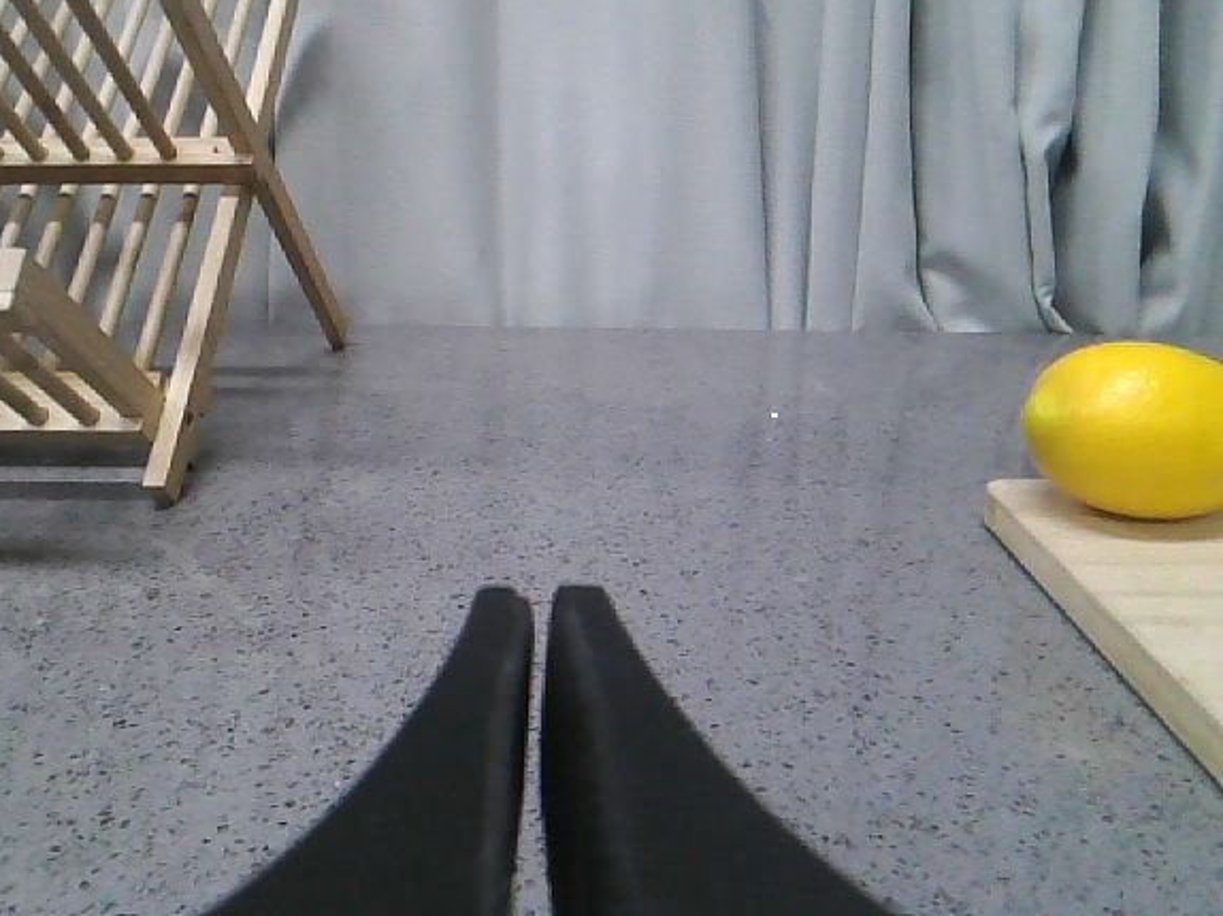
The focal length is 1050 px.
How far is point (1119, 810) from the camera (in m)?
0.268
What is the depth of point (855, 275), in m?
0.753
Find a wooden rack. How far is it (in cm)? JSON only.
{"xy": [41, 148], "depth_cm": 53.8}
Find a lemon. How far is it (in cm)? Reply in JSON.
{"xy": [1121, 420], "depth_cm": 36.4}
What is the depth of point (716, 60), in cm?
72.5
